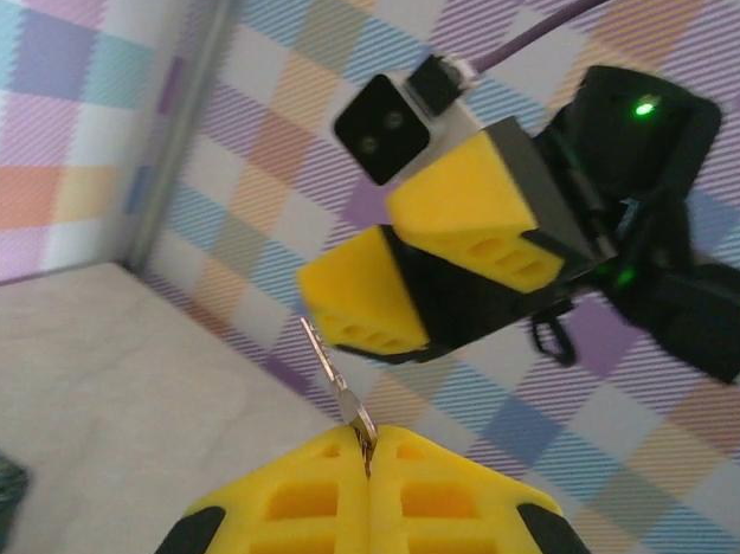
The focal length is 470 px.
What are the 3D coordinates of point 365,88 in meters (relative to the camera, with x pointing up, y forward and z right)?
(0.088, 0.216, -0.002)

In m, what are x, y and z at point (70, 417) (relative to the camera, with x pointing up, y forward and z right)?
(-0.149, 0.486, -0.319)

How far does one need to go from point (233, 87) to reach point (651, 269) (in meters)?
0.654

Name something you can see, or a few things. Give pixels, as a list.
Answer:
- key [336, 385]

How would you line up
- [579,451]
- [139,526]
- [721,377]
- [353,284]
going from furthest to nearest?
[579,451] > [139,526] > [721,377] > [353,284]

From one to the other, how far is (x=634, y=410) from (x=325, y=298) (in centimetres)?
62.1

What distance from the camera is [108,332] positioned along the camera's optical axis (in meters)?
0.622

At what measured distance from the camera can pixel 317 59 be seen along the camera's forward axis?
66.1 centimetres

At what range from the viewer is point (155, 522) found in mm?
435

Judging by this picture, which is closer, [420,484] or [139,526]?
[420,484]

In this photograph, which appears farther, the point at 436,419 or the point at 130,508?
the point at 436,419

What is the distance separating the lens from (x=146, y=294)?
0.732 metres

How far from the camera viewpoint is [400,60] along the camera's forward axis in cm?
62.7

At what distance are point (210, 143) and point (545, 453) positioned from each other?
0.700 metres

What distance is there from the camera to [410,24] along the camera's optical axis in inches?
24.15

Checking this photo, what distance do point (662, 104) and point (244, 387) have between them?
1.942ft

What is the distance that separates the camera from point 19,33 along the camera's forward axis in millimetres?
471

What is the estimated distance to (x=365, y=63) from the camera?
64.2 cm
